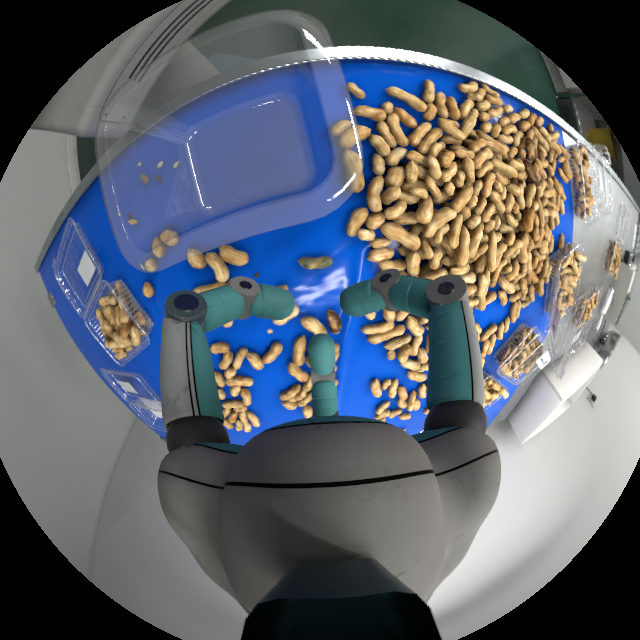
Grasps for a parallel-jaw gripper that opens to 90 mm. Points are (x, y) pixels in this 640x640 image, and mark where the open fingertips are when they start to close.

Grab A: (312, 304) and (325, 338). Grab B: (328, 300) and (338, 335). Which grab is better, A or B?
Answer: B

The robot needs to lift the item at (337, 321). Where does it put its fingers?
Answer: [[319, 321], [347, 315]]

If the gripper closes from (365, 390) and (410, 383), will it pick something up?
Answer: Yes

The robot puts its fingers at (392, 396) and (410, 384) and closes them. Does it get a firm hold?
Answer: Yes

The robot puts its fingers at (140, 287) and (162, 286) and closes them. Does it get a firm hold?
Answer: Yes

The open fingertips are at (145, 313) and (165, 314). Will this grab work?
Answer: No

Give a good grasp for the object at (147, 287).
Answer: [[141, 292], [162, 283]]

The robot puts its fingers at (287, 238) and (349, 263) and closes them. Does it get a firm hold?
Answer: No

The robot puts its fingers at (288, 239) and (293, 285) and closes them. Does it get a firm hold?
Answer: No

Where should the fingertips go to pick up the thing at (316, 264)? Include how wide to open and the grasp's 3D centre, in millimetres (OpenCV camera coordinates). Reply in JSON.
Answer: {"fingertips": [[314, 246], [317, 275]], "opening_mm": 34, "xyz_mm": [-4, -66, 228]}

